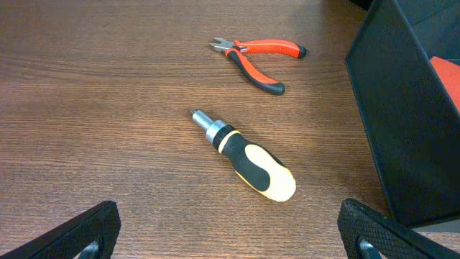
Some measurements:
**Question:** Is the yellow-and-black screwdriver located at the right of the gripper, in this picture? Answer yes or no.
**Answer:** Yes.

**Question:** How far ahead of the fingertips, along the approach axis, is the yellow-and-black screwdriver?
**Answer:** 8 cm.

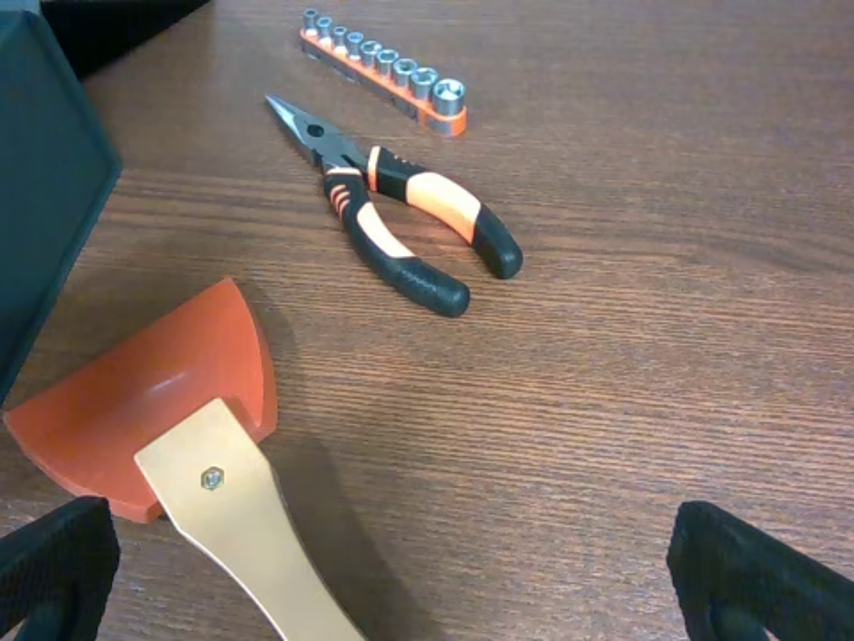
**Question:** Is the wooden handle @ (185, 447) located at the right of the gripper, in this picture? Answer yes or no.
**Answer:** No.

**Question:** How far ahead of the fingertips, along the approach axis, is the socket rail @ (383, 70)?
**Answer:** 26 cm.

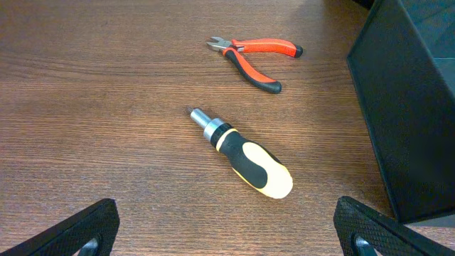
**Question:** Is the yellow-black screwdriver located at the right of the gripper, in this picture? Answer yes or no.
**Answer:** Yes.

**Question:** How far ahead of the fingertips, along the approach axis, is the yellow-black screwdriver?
**Answer:** 8 cm.

